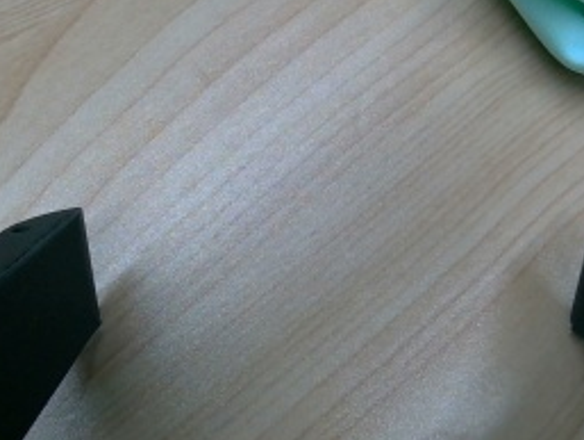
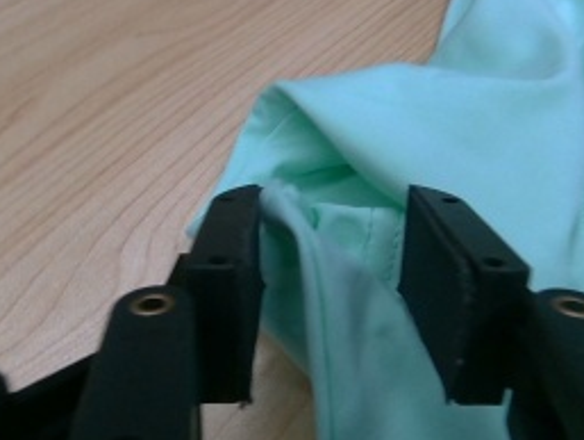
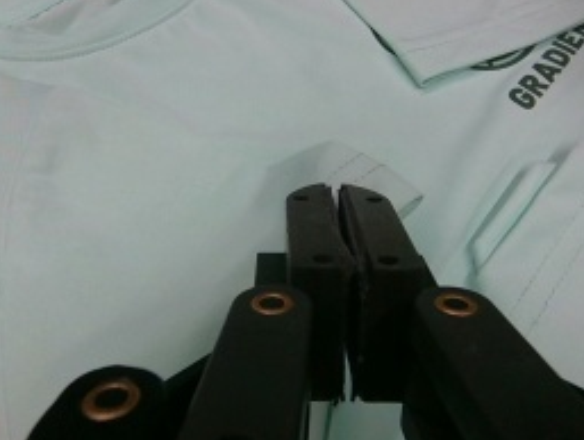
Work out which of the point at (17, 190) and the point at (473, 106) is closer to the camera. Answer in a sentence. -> Looking at the point at (17, 190) and the point at (473, 106), what sits nearer the lens is the point at (17, 190).
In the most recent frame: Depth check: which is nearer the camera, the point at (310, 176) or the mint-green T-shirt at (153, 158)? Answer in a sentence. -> Of the point at (310, 176) and the mint-green T-shirt at (153, 158), nearest the camera position is the mint-green T-shirt at (153, 158).
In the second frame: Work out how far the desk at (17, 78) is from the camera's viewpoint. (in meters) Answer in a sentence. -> The camera is separated from the desk at (17, 78) by 0.176 m.
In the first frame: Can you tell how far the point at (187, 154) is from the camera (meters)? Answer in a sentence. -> In camera coordinates, the point at (187, 154) has a depth of 0.111 m.
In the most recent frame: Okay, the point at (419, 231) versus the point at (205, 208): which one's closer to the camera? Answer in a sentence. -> Of the point at (419, 231) and the point at (205, 208), the shallower in depth is the point at (205, 208).
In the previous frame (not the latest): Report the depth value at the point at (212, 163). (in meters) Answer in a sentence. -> In camera coordinates, the point at (212, 163) has a depth of 0.154 m.
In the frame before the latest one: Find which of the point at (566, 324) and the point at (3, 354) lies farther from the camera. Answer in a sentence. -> Seen from the camera, of the point at (566, 324) and the point at (3, 354) the further one is the point at (3, 354).
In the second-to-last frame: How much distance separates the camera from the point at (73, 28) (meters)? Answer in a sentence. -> The point at (73, 28) lies at roughly 0.190 m from the camera.
